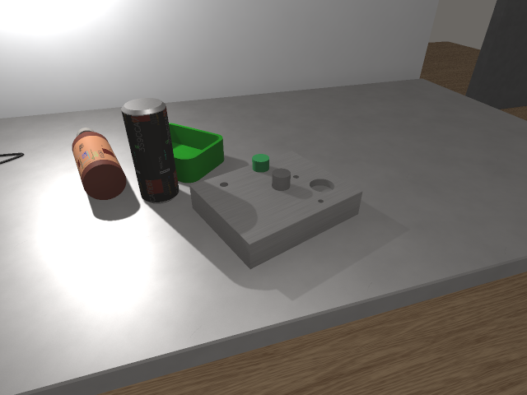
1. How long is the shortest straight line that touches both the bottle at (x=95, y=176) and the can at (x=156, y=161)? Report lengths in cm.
1.8
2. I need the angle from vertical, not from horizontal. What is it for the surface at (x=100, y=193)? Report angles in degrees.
0
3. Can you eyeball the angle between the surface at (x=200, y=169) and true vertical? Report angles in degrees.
0
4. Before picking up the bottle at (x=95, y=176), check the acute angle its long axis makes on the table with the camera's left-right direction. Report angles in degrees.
59
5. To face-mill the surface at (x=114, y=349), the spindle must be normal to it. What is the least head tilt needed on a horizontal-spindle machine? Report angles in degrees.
90
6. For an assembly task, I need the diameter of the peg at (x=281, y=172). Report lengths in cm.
2.4
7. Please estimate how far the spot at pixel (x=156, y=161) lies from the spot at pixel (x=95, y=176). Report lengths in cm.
9.1
